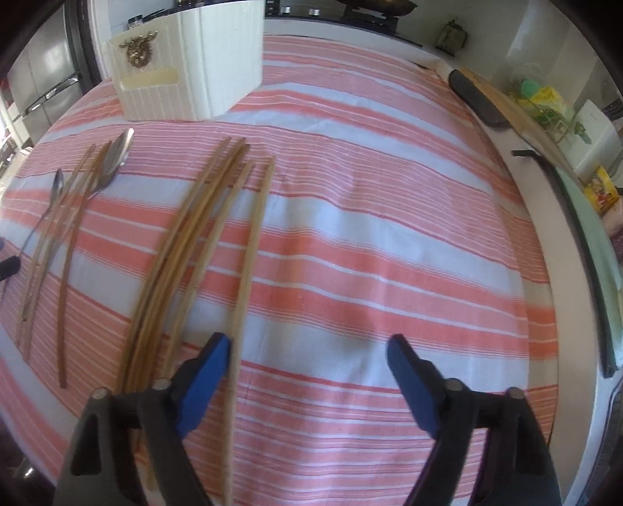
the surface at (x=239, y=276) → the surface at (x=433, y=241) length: 13.5cm
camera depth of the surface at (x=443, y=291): 14.1cm
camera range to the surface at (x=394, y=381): 11.5cm
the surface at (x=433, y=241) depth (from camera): 15.6cm
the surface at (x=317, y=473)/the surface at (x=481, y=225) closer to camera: The surface at (x=317, y=473)
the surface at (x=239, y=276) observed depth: 13.1cm
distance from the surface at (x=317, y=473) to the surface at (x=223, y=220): 15.8cm
